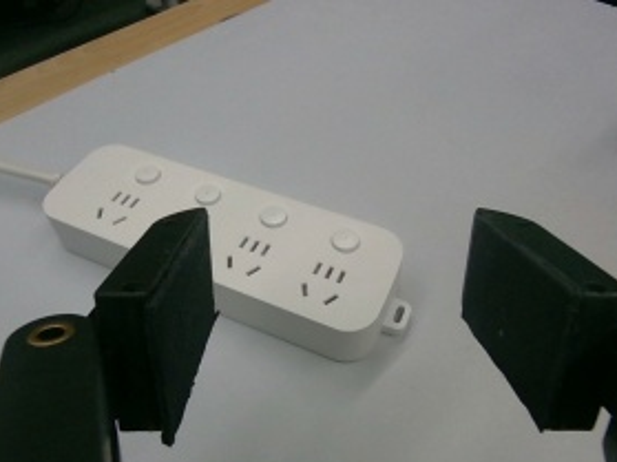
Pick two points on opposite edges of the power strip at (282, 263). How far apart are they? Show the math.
Actual size ≈ 21.8 cm
Edge pixels: (64, 176), (411, 315)
Size in the image = sqrt((411 - 64)^2 + (315 - 176)^2) = 374 px
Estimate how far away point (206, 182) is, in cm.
28.4
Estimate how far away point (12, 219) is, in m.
0.311
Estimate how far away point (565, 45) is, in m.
0.423
